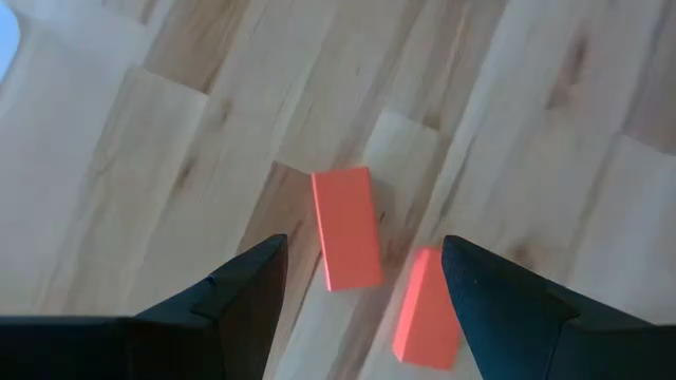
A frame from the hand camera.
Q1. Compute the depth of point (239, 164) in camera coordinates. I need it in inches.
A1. The camera is 7.1 inches from point (239, 164).

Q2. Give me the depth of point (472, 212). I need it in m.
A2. Roughly 0.192 meters from the viewpoint.

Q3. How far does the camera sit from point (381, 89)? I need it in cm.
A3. It's about 18.7 centimeters away.

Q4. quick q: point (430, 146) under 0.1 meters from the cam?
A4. no

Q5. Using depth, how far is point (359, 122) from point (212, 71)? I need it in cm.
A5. The distance is about 8.2 centimeters.

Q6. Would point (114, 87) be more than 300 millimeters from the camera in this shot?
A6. no

